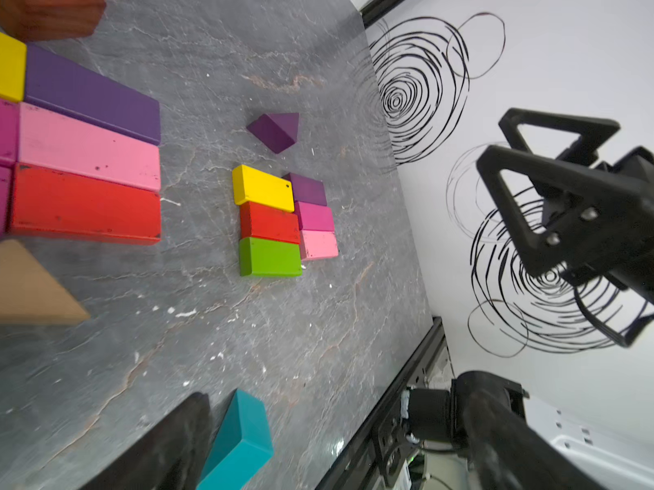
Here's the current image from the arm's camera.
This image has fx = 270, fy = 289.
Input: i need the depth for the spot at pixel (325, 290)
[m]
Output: Approximately 0.321 meters.
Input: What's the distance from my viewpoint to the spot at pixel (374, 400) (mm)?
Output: It's roughly 353 millimeters from the lens.
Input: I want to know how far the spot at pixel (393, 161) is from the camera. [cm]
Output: Around 62.1 centimeters.
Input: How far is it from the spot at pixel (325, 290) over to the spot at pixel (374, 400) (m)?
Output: Best guess: 0.157 meters.
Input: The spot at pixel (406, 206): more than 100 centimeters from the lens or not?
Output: nope
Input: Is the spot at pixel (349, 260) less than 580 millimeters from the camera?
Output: yep
